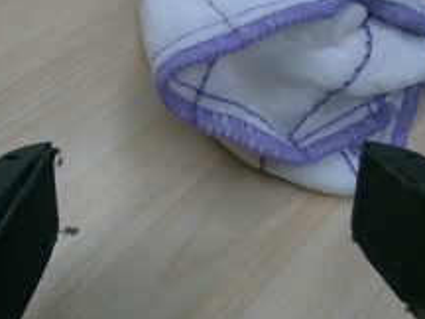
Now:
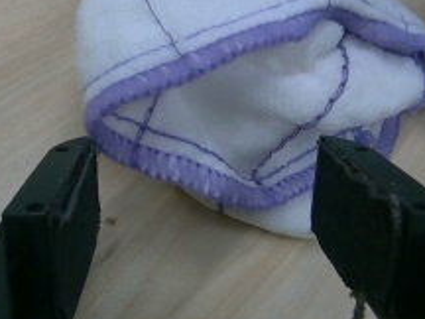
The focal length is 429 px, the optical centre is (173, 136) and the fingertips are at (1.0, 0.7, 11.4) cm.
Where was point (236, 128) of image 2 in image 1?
[276, 94]
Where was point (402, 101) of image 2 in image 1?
[420, 72]
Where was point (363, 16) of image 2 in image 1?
out of view
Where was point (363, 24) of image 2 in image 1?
[384, 6]
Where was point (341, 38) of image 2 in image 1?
[365, 18]
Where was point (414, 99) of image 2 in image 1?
out of view
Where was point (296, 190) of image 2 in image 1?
[327, 149]
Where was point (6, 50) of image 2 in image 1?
[73, 36]
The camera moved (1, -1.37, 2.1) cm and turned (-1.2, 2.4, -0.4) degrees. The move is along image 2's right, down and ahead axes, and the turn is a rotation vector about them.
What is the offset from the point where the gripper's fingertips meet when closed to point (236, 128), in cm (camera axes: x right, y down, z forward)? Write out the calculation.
Same point in image 1: (276, 94)
Lens distortion: small
With the camera's turn undone = (276, 94) rotated by (1.2, -2.4, 0.4) degrees = (258, 86)
Disparity in y = 86 − 128 = -42 px
Pixels from centre = 86 − 136 = -50 px
Depth = (focal length × move down − pixels from centre × move ahead) ÷ disparity = (429 × (-1.37) − (-50) × 2.1) ÷ (-42) = (-587.73 − (-105)) ÷ (-42) = -482.73 ÷ (-42) = 11.5 cm
Right of the camera = (x − centre x) × depth ÷ focal length = (236 − 173) × 11.5 ÷ 429 = 1.7 cm
Down from the camera = (y − centre y) × depth ÷ focal length = (128 − 136) × 11.5 ÷ 429 = -0.2 cm
From the fingertips = (right, down, depth) − fingertips = (1.7, -0.2, 11.5) − (1.0, 0.7, 11.4) = (0.7, -0.9, 0.1) cm
Between the fingers? yes
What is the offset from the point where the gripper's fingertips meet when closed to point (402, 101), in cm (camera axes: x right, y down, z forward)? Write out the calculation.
Same point in image 1: (420, 72)
Lens distortion: small
With the camera's turn undone = (420, 72) rotated by (1.2, -2.4, 0.4) degrees = (398, 66)
Disparity in y = 66 − 101 = -35 px
Pixels from centre = 66 − 136 = -70 px
Depth = (focal length × move down − pixels from centre × move ahead) ÷ disparity = (429 × (-1.37) − (-70) × 2.1) ÷ (-35) = (-587.73 − (-147)) ÷ (-35) = -440.73 ÷ (-35) = 12.6 cm
Right of the camera = (x − centre x) × depth ÷ focal length = (402 − 173) × 12.6 ÷ 429 = 6.7 cm
Down from the camera = (y − centre y) × depth ÷ focal length = (101 − 136) × 12.6 ÷ 429 = -1.0 cm
From the fingertips = (right, down, depth) − fingertips = (6.7, -1.0, 12.6) − (1.0, 0.7, 11.4) = (5.7, -1.7, 1.2) cm
Between the fingers? no
